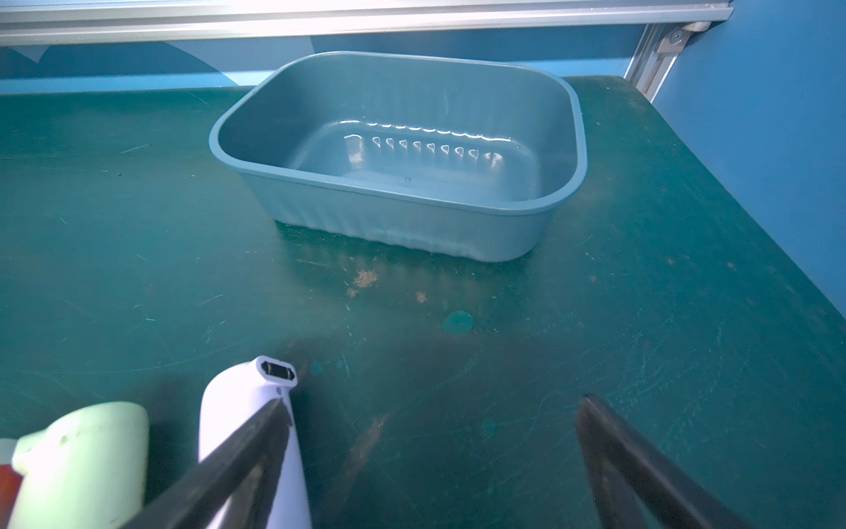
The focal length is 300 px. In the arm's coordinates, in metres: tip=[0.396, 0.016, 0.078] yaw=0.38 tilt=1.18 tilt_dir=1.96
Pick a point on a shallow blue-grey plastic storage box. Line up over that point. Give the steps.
Shallow blue-grey plastic storage box: pixel (427, 153)
Spot straight below the gripper: (433, 465)
Offset right in the image ≈ -0.001 m
Offset up in the image ≈ 0.242 m
Image right, in the arm's axes = (cos(yaw), sin(yaw)) = (cos(0.38), sin(0.38)) = (0.929, 0.371)
Image up, in the arm's axes = (-sin(yaw), cos(yaw)) = (-0.371, 0.929)
Move = offset right · image right + offset up · image up = -0.001 · (0.929, 0.371) + 0.242 · (-0.371, 0.929) = (-0.091, 0.224) m
New position = tip + move = (0.396, 0.016) + (-0.091, 0.224) = (0.305, 0.240) m
Distance to move = √((-0.091)² + 0.224²) = 0.242 m
Lined up before the move (within 0.02 m)? 0.242 ≥ 0.02, so no
